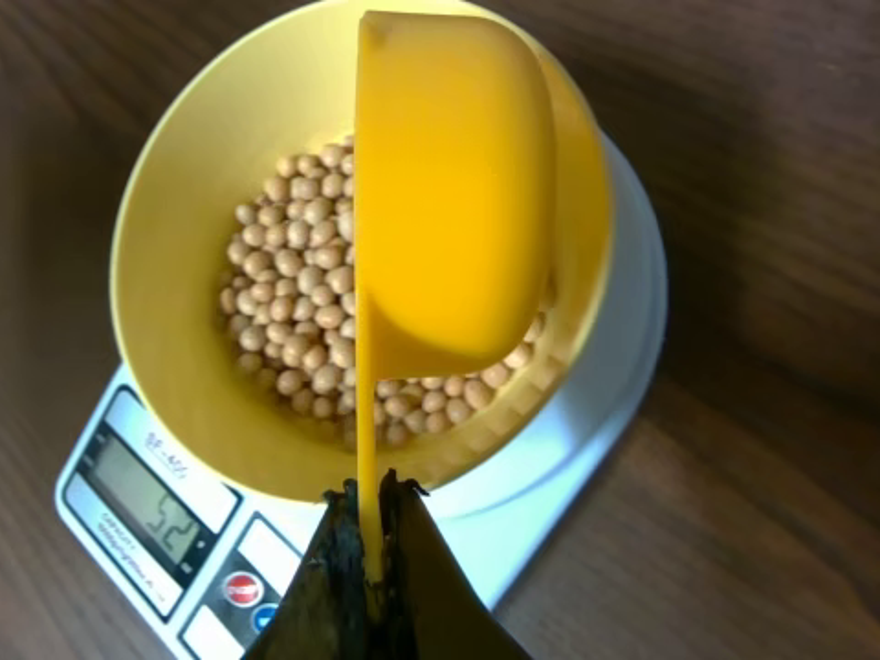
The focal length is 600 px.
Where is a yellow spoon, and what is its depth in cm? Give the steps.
Pixel: (455, 118)
Endpoints: (358, 297), (538, 297)
Size in pixels = 538 − 358 = 180 px
True size ≈ 2.9 cm
Depth = focal length × true size ÷ size in pixels = 600 × 2.9 ÷ 180 = 9.7 cm
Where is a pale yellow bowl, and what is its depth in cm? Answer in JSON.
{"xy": [263, 107], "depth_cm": 16.3}
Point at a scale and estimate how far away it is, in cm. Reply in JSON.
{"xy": [193, 541], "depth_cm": 20.3}
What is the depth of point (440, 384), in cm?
15.7
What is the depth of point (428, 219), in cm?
9.0
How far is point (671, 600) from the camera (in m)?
0.17
